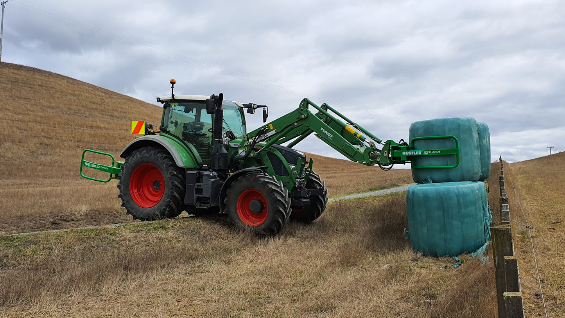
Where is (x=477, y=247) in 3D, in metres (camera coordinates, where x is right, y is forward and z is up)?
(2.98, 6.59, -1.35)

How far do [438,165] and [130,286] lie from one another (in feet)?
16.6

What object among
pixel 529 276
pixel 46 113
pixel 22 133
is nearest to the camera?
pixel 529 276

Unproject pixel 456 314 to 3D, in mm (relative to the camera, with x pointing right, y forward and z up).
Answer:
(1629, 4027, -1450)

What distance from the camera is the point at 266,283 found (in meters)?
5.63

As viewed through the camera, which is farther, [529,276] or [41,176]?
[41,176]

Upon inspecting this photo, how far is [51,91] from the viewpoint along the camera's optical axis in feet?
140

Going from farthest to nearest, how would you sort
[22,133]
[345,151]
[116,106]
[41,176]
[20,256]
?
[116,106] → [22,133] → [41,176] → [345,151] → [20,256]

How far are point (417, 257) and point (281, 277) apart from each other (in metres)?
2.13

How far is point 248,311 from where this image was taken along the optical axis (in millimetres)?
4758

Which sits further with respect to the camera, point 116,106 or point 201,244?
point 116,106

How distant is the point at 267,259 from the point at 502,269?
402cm

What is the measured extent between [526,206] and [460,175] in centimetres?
560

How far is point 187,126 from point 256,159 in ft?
5.78

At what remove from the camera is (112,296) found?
208 inches

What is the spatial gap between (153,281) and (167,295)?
1.90 feet

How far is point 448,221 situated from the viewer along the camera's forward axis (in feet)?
21.0

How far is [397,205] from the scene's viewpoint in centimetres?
1088

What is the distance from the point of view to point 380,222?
881 centimetres

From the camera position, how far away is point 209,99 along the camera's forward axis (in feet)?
27.0

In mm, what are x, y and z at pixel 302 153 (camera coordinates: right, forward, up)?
(432, 9523, 130)

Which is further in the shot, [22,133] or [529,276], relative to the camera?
[22,133]

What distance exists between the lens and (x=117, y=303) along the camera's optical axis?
506 cm
